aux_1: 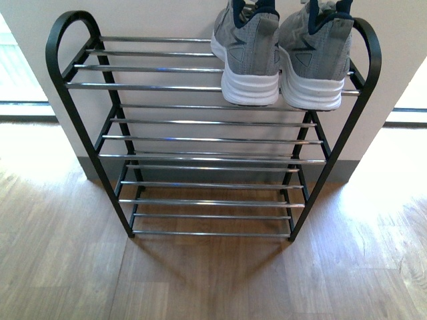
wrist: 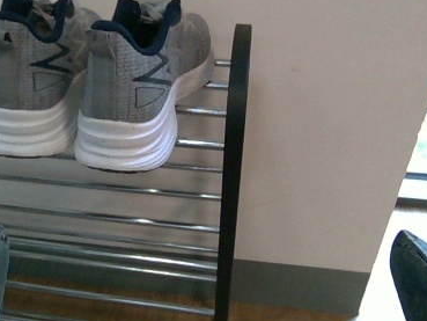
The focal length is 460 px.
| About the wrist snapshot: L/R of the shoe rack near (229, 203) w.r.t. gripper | right |
